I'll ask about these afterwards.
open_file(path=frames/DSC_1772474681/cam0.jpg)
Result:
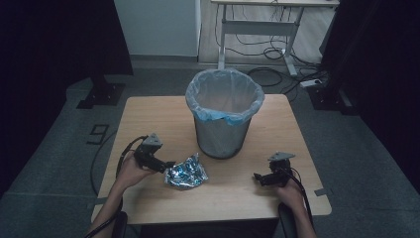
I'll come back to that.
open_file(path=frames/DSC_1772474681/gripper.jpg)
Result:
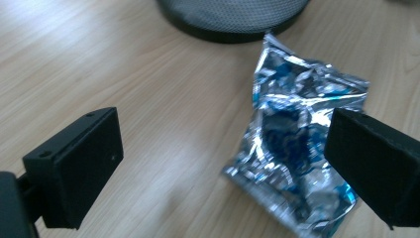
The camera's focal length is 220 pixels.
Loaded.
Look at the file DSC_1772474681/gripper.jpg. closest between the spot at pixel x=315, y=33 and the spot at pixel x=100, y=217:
the spot at pixel x=100, y=217
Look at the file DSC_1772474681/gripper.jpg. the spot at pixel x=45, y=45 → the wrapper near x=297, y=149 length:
10.3in
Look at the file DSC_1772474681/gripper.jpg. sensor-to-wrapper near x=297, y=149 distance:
5.5in
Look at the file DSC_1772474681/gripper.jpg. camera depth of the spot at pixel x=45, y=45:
8.8in
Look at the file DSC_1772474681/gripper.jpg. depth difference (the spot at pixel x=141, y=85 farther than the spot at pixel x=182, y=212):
1.9in
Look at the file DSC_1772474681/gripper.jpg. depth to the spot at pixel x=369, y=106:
7.8in
